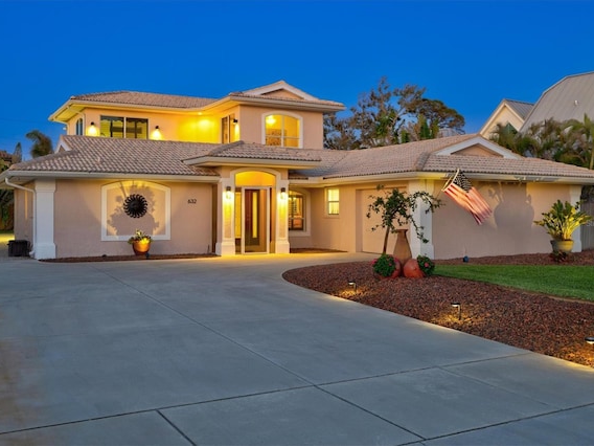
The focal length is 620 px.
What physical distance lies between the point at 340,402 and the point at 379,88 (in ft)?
151

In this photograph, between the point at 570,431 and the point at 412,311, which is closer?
the point at 570,431

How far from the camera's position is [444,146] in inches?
834

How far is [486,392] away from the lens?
5.98 m

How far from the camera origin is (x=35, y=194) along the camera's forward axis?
60.1 ft

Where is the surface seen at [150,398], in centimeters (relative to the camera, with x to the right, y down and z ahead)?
(-134, 160, 560)

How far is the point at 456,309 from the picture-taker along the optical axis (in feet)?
32.2

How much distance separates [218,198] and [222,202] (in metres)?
0.53

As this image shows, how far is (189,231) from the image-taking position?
20.8m

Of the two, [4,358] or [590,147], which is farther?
[590,147]

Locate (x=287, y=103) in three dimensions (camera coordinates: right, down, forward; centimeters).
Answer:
(-42, -510, 2620)

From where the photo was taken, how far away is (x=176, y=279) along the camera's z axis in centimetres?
1410

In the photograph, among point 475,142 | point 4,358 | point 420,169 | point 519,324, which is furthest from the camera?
point 475,142

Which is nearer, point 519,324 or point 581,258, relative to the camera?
point 519,324

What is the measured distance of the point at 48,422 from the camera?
497 centimetres

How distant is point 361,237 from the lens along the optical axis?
22.1 m

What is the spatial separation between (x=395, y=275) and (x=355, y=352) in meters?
5.55

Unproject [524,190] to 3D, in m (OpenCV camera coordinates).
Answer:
(7.95, -1.15, 21.64)

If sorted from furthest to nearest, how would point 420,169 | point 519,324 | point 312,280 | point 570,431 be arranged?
point 420,169 → point 312,280 → point 519,324 → point 570,431

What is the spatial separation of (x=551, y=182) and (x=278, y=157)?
9.77 m

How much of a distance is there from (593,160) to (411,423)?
26.4m

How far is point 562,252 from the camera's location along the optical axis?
18.8 meters

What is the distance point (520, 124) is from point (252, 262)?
1155 inches
